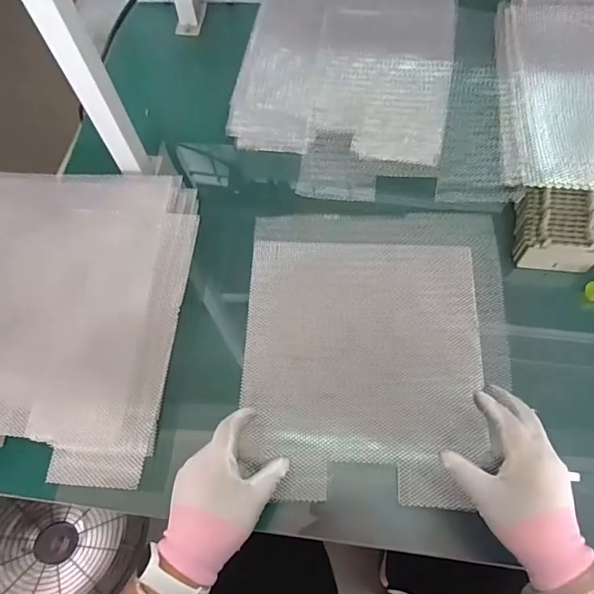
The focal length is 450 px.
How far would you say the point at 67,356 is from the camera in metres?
0.544

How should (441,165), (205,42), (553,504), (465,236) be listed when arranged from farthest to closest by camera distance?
(205,42) → (441,165) → (465,236) → (553,504)

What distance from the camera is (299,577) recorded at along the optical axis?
2.107ft

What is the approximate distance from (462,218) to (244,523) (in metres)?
0.401

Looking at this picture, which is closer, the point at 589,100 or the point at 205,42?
the point at 589,100

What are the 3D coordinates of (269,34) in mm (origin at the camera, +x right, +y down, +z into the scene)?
(-37, -355, 655)

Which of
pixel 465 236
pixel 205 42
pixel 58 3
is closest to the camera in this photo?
pixel 58 3

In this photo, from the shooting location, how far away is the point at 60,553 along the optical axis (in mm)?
855

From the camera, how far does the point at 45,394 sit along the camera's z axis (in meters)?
0.507

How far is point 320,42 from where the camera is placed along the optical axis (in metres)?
0.653

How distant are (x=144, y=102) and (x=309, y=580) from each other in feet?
2.801

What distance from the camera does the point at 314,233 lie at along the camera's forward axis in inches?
21.21

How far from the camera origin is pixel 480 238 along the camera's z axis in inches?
20.31

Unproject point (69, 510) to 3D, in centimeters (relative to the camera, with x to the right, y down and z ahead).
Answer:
(-46.3, 43.6, 88.1)

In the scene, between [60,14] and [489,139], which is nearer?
[60,14]

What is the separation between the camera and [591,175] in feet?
1.783

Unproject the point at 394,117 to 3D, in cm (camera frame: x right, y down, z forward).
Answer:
(13.0, -23.5, 62.2)

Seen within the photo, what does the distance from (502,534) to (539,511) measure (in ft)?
0.125

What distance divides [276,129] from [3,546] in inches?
34.95

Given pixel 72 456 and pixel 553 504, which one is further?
pixel 72 456

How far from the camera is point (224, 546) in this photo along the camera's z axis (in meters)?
0.370

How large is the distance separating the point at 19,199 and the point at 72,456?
1.072 ft

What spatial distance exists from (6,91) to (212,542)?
2141 millimetres
